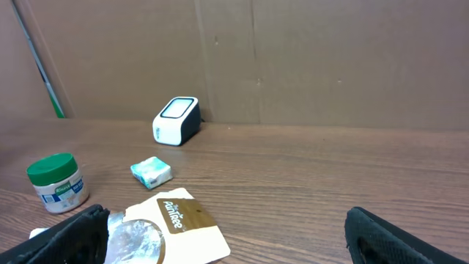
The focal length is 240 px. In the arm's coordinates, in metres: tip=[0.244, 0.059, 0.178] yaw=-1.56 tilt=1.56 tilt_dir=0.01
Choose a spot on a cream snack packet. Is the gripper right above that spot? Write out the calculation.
Cream snack packet: at (166, 233)
Where the gripper would land: below the picture
Offset right in the picture ≈ -0.098 m
Offset up in the picture ≈ 0.138 m
Picture right, in the arm's axes = (cos(yaw), sin(yaw)) = (cos(-1.56), sin(-1.56)) = (0.011, -1.000)
Picture up, in the arm's axes = (-sin(yaw), cos(yaw)) = (1.000, 0.011)
Move = offset right * picture right + offset up * picture up = -0.098 * (0.011, -1.000) + 0.138 * (1.000, 0.011) = (0.137, 0.100) m
Target = tip + move = (0.244, 0.059) + (0.137, 0.100) = (0.381, 0.159) m
Length of the move = sqrt(0.137^2 + 0.100^2) = 0.170 m
Lined up (within 0.02 m)? 0.170 >= 0.02, so no
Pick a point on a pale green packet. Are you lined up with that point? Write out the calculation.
Pale green packet: at (150, 171)
Where the gripper would land: below the picture
Offset right in the picture ≈ -0.170 m
Offset up in the picture ≈ 0.295 m
Picture right, in the arm's axes = (cos(yaw), sin(yaw)) = (cos(-1.56), sin(-1.56)) = (0.011, -1.000)
Picture up, in the arm's axes = (-sin(yaw), cos(yaw)) = (1.000, 0.011)
Move = offset right * picture right + offset up * picture up = -0.170 * (0.011, -1.000) + 0.295 * (1.000, 0.011) = (0.293, 0.173) m
Target = tip + move = (0.244, 0.059) + (0.293, 0.173) = (0.537, 0.232) m
Length of the move = sqrt(0.293^2 + 0.173^2) = 0.340 m
Lined up (within 0.02 m)? 0.340 >= 0.02, so no
